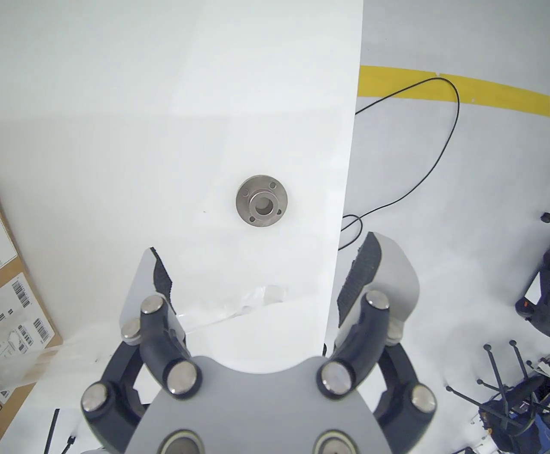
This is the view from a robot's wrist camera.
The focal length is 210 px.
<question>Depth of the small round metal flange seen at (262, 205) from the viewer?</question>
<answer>Somewhere near 21.7 cm.</answer>
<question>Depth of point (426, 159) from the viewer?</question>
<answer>Somewhere near 89.6 cm.</answer>
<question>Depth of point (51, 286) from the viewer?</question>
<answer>Somewhere near 23.5 cm.</answer>
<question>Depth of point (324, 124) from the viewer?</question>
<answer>Somewhere near 20.2 cm.</answer>
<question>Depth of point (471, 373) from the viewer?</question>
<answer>Somewhere near 153.5 cm.</answer>
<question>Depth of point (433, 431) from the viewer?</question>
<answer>Somewhere near 181.0 cm.</answer>
